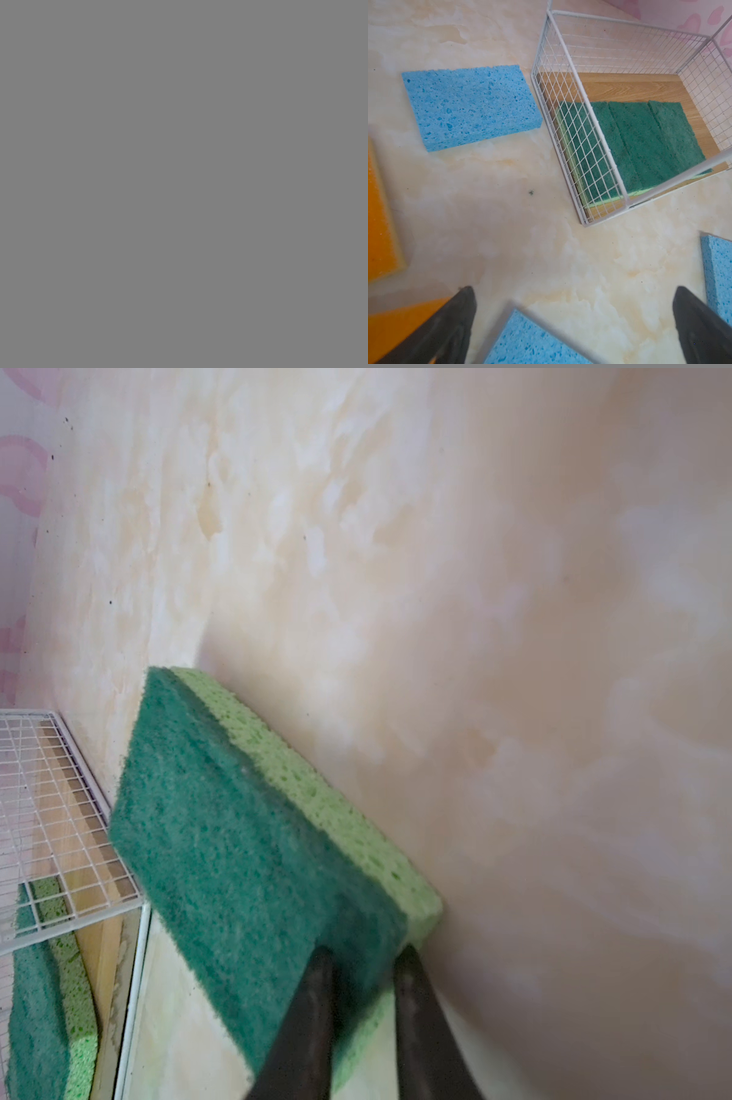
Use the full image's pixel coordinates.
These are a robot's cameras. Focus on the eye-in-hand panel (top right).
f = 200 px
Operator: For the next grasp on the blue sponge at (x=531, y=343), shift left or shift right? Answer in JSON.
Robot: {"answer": "left"}
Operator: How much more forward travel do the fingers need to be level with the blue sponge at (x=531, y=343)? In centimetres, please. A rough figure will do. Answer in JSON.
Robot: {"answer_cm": 3}
